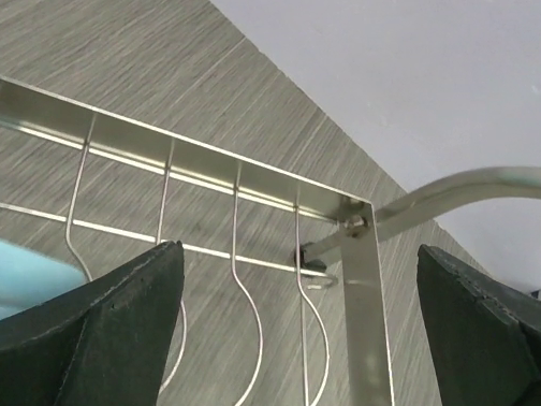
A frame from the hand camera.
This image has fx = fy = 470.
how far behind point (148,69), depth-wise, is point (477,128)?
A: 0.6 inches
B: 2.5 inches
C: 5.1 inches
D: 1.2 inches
B: 2.5 inches
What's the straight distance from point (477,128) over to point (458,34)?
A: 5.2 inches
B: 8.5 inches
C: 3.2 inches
C: 3.2 inches
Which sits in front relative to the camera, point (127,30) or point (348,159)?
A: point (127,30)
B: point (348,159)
A: point (127,30)
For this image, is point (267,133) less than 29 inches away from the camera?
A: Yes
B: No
A: Yes
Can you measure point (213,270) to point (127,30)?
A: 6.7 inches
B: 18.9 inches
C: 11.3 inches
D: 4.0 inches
A: 6.7 inches
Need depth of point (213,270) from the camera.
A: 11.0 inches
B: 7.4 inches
A: 11.0 inches
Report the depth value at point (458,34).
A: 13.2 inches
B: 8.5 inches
A: 13.2 inches
